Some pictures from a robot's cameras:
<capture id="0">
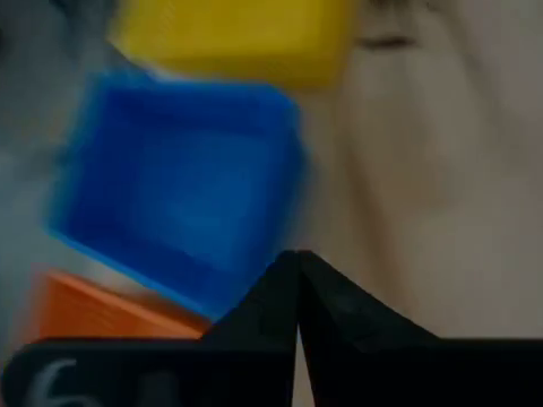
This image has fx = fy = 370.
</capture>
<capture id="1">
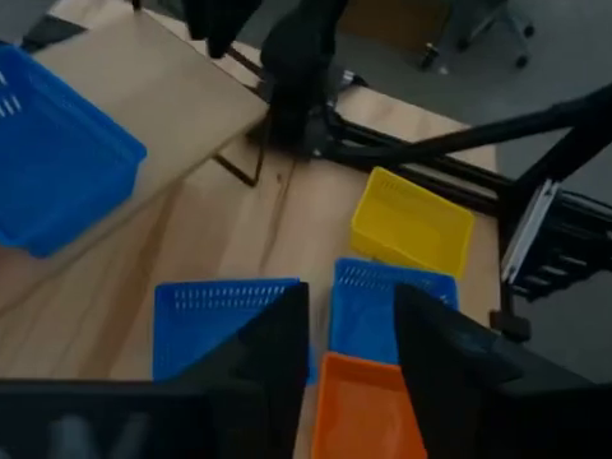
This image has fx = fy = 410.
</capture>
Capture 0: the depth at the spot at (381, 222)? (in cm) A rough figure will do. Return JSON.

{"value_cm": 35}

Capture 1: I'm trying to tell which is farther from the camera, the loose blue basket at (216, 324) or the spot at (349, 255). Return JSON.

{"value": "spot at (349, 255)"}

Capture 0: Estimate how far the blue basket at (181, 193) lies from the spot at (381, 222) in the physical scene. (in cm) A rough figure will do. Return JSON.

{"value_cm": 19}

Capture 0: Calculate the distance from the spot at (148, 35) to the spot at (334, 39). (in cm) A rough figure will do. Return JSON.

{"value_cm": 14}

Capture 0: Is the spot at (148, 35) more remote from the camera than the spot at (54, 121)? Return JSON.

{"value": false}

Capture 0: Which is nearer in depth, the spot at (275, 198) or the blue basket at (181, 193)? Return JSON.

{"value": "spot at (275, 198)"}

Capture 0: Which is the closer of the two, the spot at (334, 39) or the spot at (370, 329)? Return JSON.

{"value": "spot at (370, 329)"}

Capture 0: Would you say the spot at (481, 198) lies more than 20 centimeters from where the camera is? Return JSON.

{"value": true}

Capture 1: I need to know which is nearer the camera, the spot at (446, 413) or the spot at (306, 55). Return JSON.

{"value": "spot at (446, 413)"}

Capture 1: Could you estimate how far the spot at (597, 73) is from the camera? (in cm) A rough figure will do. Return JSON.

{"value_cm": 266}

